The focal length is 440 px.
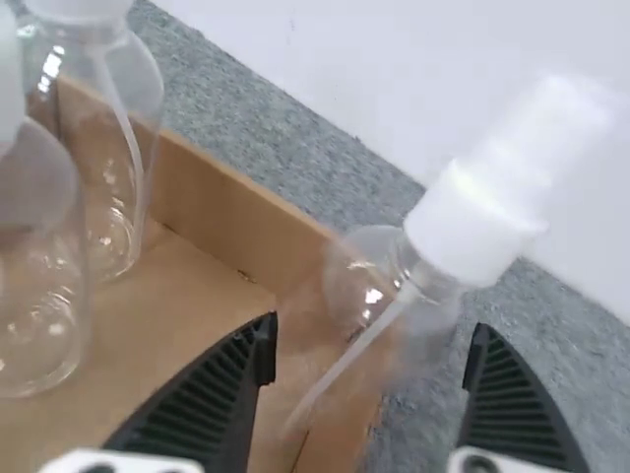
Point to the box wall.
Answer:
(218, 216)

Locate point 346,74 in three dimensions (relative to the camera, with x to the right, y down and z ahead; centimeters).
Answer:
(1.4, -10.6, 28.8)

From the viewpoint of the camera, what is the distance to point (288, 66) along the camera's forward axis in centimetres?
30.4

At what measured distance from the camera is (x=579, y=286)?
0.998 ft

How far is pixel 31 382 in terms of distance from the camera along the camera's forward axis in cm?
15.7

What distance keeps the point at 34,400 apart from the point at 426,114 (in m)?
0.249

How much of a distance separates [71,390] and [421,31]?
244 mm

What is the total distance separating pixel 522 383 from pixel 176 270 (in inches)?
6.08

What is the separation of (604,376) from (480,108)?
0.175m

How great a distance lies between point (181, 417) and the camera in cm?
8.7

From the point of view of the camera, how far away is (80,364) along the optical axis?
0.167m

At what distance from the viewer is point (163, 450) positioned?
0.079 m

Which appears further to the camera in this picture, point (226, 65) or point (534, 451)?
point (226, 65)

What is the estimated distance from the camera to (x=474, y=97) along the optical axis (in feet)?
0.868

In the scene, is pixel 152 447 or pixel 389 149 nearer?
pixel 152 447

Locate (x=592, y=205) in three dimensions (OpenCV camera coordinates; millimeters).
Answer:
(168, -20, 279)

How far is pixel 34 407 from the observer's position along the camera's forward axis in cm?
15.4

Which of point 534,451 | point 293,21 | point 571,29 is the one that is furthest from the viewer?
point 293,21
